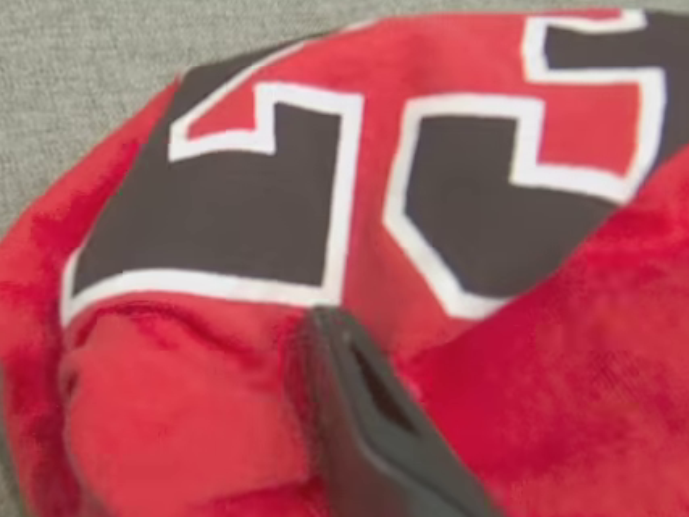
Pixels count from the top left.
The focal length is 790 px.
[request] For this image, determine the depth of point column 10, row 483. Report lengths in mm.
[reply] 115 mm
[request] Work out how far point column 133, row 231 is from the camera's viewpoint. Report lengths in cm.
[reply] 9.4 cm
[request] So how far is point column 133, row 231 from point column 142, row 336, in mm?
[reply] 14 mm
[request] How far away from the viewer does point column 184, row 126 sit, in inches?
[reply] 4.0 in
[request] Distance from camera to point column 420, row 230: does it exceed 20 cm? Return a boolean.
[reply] False
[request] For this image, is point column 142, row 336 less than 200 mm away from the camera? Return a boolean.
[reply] True
